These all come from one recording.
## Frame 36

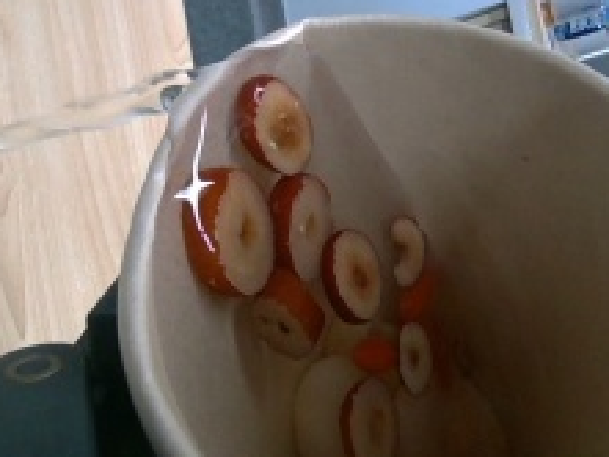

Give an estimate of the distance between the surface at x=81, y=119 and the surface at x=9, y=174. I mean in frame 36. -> About 68mm, straight-line.
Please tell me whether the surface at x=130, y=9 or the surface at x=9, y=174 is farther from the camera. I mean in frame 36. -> The surface at x=130, y=9, I'd say.
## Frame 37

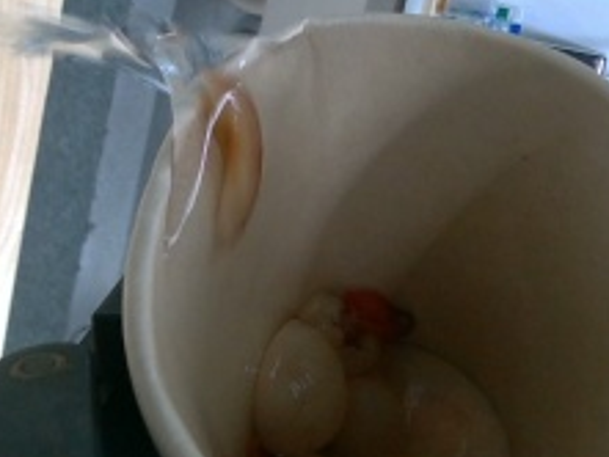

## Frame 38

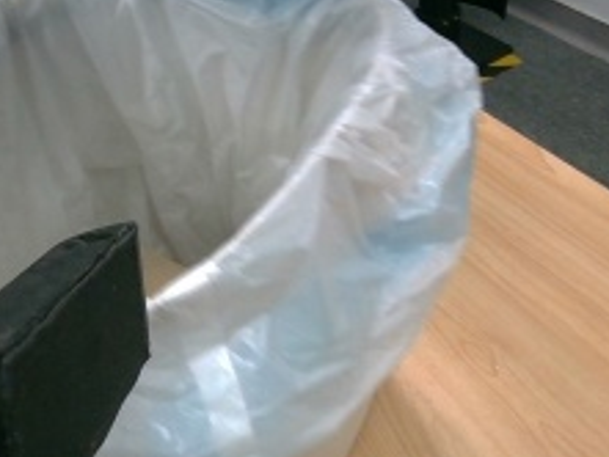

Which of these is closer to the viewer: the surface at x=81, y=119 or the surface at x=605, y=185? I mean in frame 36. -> The surface at x=605, y=185, by the look of it.
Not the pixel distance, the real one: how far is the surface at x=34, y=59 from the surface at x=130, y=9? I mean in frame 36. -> About 104mm.
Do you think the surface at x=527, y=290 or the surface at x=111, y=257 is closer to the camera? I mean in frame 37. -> Going with the surface at x=527, y=290.
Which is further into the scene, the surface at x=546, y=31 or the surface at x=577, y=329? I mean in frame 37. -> The surface at x=546, y=31 is more distant.
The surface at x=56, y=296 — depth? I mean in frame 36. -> 377mm from the camera.
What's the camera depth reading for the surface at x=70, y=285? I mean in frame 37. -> 1577mm, roughly.
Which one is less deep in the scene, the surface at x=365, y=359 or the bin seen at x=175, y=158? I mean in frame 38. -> The surface at x=365, y=359 sits closer.
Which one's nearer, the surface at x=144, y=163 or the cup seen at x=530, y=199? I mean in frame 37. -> I'd say the cup seen at x=530, y=199.
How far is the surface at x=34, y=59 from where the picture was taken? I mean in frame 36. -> It's about 390mm away.
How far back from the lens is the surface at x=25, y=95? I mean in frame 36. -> It's roughly 381mm from the lens.
